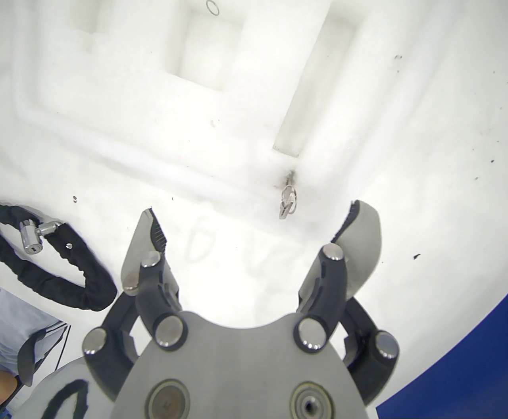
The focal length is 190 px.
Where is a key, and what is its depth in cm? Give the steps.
Pixel: (287, 200)
Endpoints: (287, 215), (290, 184)
Apparent size = √((290 − 287)² + (215 − 184)²) = 31 px
True size ≈ 2.6 cm
Depth = focal length × true size ÷ apparent size = 190 × 2.6 ÷ 31 = 15.9 cm
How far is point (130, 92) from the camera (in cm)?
14.6
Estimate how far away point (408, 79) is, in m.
0.118
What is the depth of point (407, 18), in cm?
10.6
